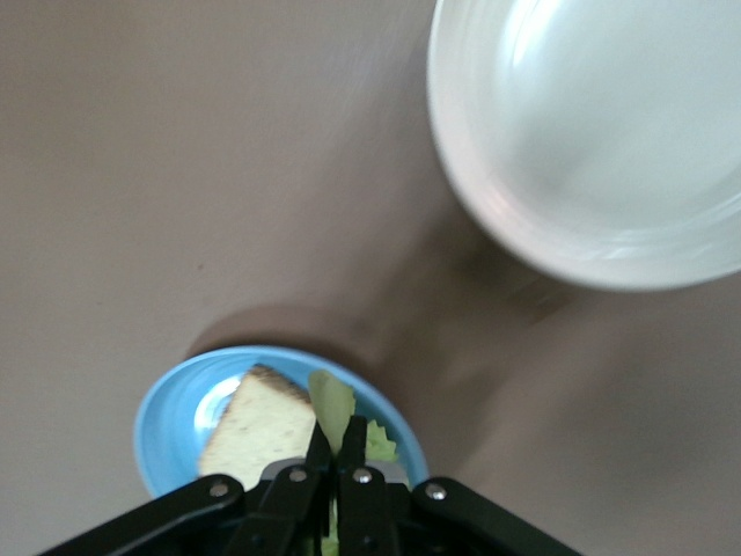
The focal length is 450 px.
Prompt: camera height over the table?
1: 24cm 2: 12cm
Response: 1

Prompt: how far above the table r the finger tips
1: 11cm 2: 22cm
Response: 1

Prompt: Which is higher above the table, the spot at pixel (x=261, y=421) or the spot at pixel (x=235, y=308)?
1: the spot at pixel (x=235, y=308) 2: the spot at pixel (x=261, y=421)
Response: 2

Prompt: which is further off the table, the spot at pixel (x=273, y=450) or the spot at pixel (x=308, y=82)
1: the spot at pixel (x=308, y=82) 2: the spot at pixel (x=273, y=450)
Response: 2

